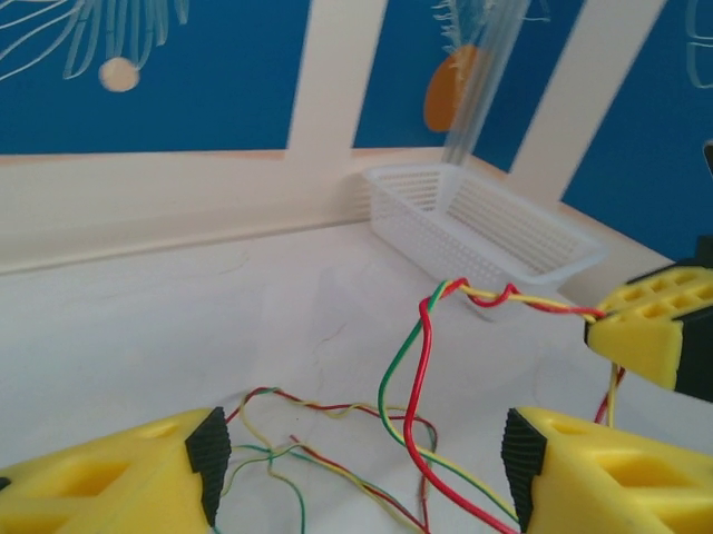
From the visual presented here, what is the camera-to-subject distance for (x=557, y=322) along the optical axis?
2.187ft

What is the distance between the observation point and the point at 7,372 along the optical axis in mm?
380

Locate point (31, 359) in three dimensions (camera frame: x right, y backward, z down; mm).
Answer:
(-298, -396, 86)

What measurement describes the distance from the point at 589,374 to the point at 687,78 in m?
0.435

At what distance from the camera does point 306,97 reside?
0.623m

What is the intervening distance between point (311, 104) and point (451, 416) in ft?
1.516

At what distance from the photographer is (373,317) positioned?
0.570 meters

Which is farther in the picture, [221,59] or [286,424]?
[221,59]

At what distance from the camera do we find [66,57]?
1.405 ft

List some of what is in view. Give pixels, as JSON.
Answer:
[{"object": "red strand", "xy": [420, 378]}]

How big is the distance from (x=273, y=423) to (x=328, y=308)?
0.189 m

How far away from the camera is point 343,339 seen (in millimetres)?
521

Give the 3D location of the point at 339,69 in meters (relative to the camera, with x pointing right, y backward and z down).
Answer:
(-0.026, -0.631, -0.285)

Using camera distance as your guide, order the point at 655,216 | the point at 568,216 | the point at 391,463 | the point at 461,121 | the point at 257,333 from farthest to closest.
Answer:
the point at 461,121 → the point at 568,216 → the point at 655,216 → the point at 257,333 → the point at 391,463

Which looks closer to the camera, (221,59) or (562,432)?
(562,432)

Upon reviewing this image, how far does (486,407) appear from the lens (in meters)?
0.482

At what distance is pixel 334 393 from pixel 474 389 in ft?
0.542

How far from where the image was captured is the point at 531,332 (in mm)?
627
